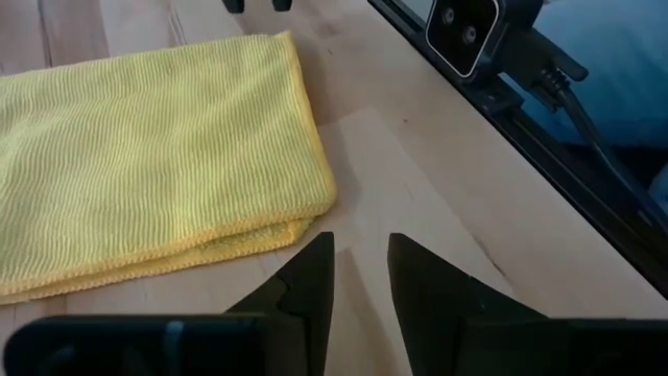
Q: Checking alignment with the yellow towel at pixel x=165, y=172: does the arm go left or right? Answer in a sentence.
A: To reach the yellow towel at pixel x=165, y=172, the hand has to go left.
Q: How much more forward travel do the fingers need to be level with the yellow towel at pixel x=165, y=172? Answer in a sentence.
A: The remaining forward travel before the fingers are even with the yellow towel at pixel x=165, y=172 is 2.5 in.
